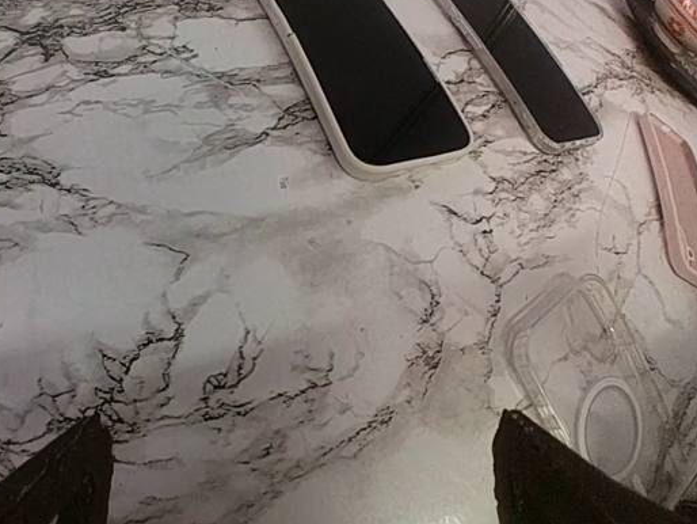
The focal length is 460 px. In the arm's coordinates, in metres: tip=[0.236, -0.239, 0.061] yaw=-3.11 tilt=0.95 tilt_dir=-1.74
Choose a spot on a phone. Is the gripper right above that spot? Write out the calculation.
Phone: pixel (389, 118)
Going straight down, the gripper lands at: (259, 444)
Error right in the picture ≈ 0.055 m
Error up in the picture ≈ 0.137 m
Picture right, in the arm's axes = (cos(yaw), sin(yaw)) = (cos(-3.11), sin(-3.11)) = (-1.000, -0.032)
Picture up, in the arm's axes = (-sin(yaw), cos(yaw)) = (0.032, -1.000)
Move = error right × picture right + error up × picture up = 0.055 × (-1.000, -0.032) + 0.137 × (0.032, -1.000) = (-0.051, -0.139) m
Target = tip + move = (0.236, -0.239) + (-0.051, -0.139) = (0.185, -0.378) m
Length of the move = √((-0.051)² + (-0.139)²) = 0.148 m
Lined up (within 0.02 m)? 0.148 ≥ 0.02, so no
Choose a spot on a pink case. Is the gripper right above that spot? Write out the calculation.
Pink case: pixel (693, 247)
Going straight down, the gripper lands at: (259, 444)
Error right in the picture ≈ 0.315 m
Error up in the picture ≈ 0.094 m
Picture right, in the arm's axes = (cos(yaw), sin(yaw)) = (cos(-3.11), sin(-3.11)) = (-1.000, -0.032)
Picture up, in the arm's axes = (-sin(yaw), cos(yaw)) = (0.032, -1.000)
Move = error right × picture right + error up × picture up = 0.315 × (-1.000, -0.032) + 0.094 × (0.032, -1.000) = (-0.312, -0.104) m
Target = tip + move = (0.236, -0.239) + (-0.312, -0.104) = (-0.076, -0.343) m
Length of the move = √((-0.312)² + (-0.104)²) = 0.329 m
Lined up (within 0.02 m)? 0.329 ≥ 0.02, so no
